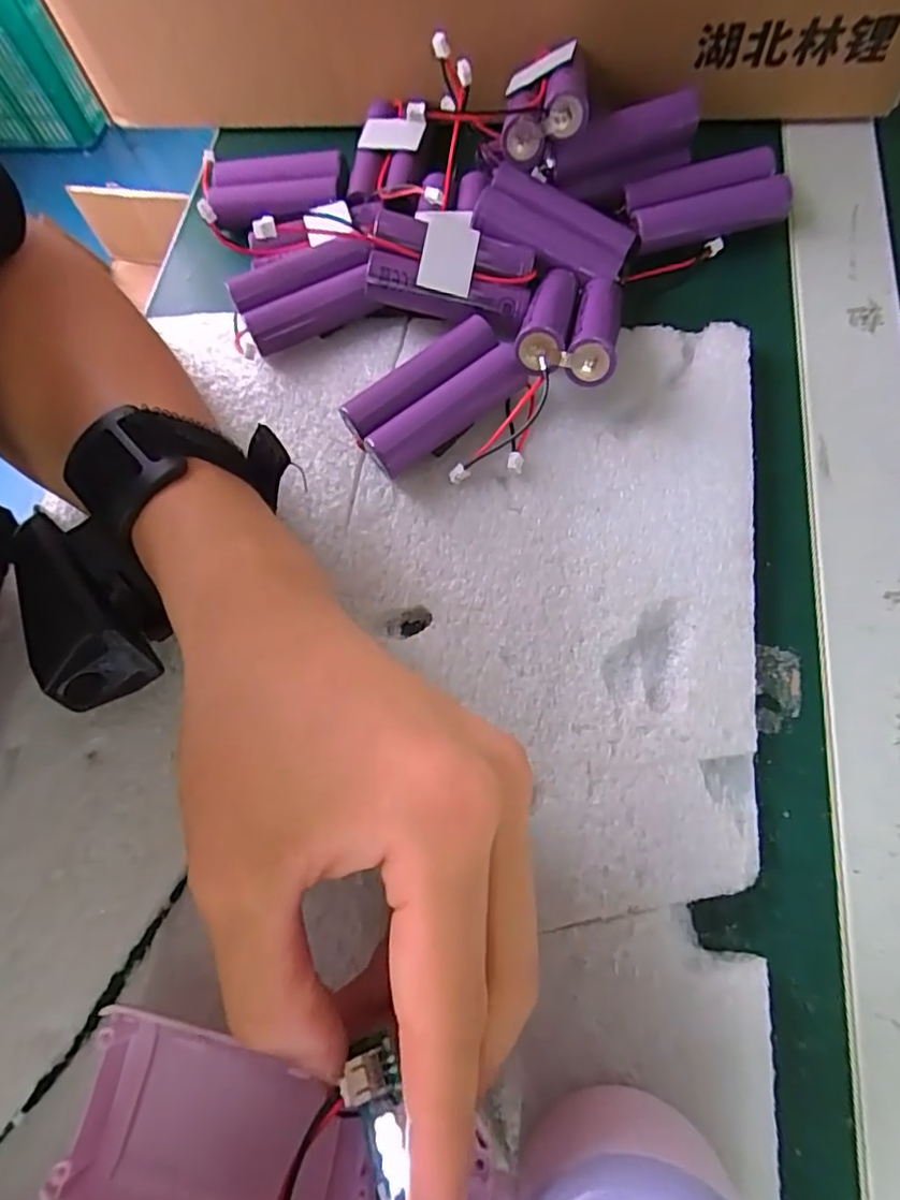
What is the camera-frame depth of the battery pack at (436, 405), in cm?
23.8
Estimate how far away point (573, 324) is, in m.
0.233
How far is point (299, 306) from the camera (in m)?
0.256
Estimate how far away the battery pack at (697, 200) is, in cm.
27.4
